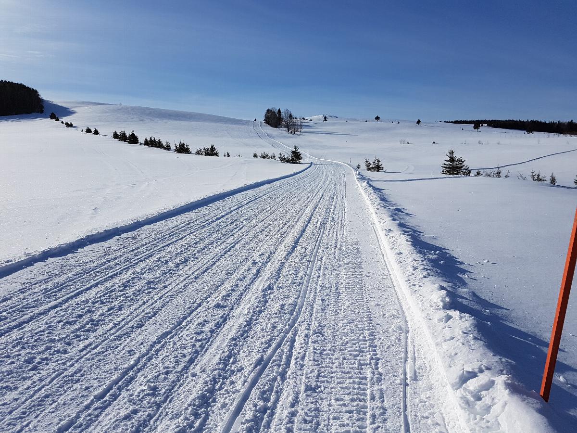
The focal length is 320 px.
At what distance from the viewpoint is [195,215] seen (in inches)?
289

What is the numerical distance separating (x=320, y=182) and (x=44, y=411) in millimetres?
13460

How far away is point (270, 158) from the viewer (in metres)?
33.1

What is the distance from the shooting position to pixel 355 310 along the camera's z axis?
11.1 feet

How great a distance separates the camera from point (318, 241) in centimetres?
573

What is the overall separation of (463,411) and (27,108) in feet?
342

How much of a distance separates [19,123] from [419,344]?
7673 cm

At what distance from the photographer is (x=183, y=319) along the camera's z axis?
3.15 meters

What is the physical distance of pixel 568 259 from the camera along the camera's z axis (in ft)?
5.94

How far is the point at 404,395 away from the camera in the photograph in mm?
2275

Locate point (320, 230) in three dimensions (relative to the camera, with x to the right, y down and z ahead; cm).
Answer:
(65, 28, 646)

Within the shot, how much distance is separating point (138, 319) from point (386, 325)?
243cm

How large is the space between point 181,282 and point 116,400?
1833 mm

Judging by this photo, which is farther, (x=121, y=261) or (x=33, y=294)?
(x=121, y=261)

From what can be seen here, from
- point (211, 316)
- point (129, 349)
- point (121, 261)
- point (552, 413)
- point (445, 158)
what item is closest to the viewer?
point (552, 413)

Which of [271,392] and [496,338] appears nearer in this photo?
[271,392]

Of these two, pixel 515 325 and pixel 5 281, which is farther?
pixel 5 281

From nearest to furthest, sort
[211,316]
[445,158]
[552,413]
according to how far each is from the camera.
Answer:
[552,413], [211,316], [445,158]

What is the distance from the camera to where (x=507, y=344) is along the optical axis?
269cm

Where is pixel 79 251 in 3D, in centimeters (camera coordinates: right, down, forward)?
(-310, 52, 473)

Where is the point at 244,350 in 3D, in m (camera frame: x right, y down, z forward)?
(-0.37, 1.13, 2.71)

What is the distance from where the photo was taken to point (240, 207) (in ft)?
27.7

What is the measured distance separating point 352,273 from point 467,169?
23.6 meters
